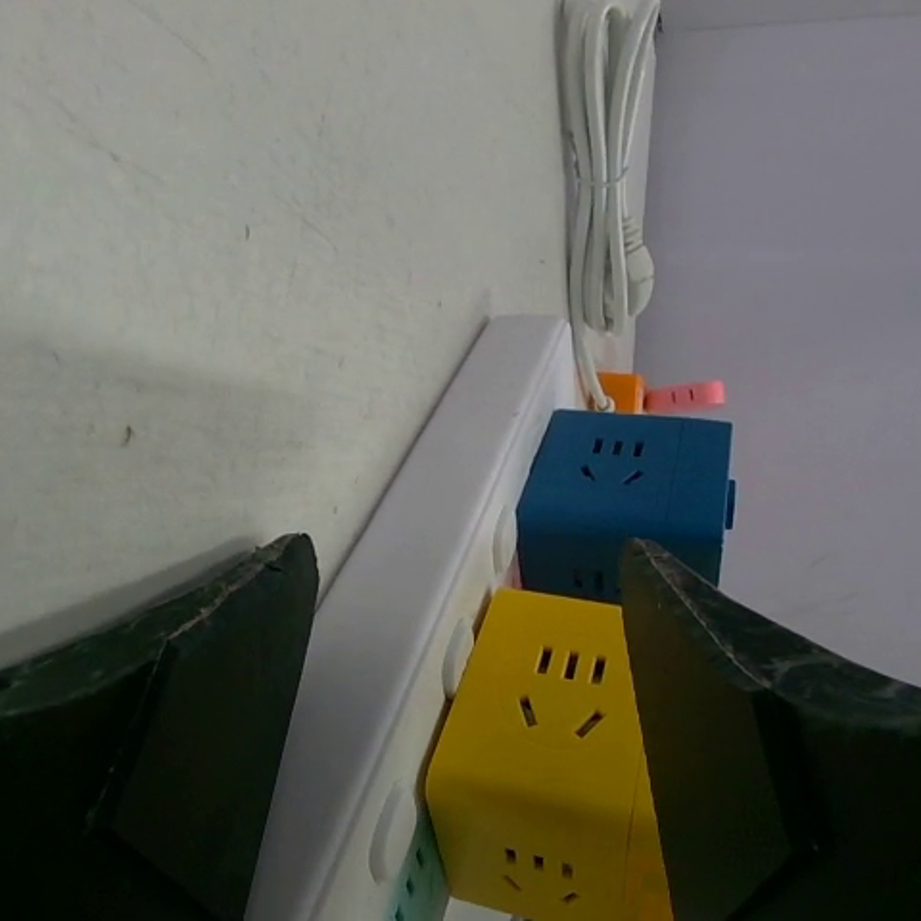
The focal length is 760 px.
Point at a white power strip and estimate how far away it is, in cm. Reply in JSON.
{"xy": [400, 613], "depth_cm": 16.7}
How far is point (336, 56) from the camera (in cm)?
16.2
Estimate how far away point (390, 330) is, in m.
0.201
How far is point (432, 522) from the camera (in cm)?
19.0
